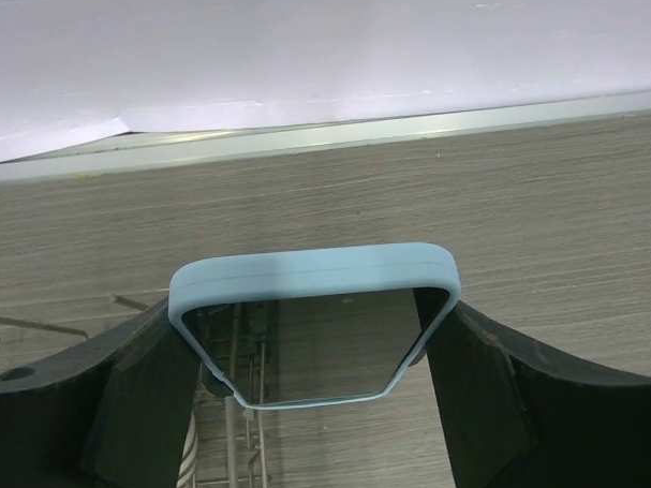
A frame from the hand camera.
Q: What's the depth of the phone at (x=315, y=327) in this frame?
1) 6.7 cm
2) 11.6 cm
3) 20.1 cm
4) 3.9 cm
A: 2)
Q: How far from the spot at pixel (x=305, y=206) is the phone at (x=315, y=327)?
1) 50.9 cm
2) 18.8 cm
3) 30.9 cm
A: 3)
Q: In this photo, does the spot at pixel (x=305, y=206) lie less than 20 cm from the point the shot was taken from?
1) No
2) Yes
A: 1)
Q: Which has more distance from the camera: the spot at pixel (x=572, y=270) or the spot at pixel (x=228, y=294)?
1) the spot at pixel (x=228, y=294)
2) the spot at pixel (x=572, y=270)
A: 2)
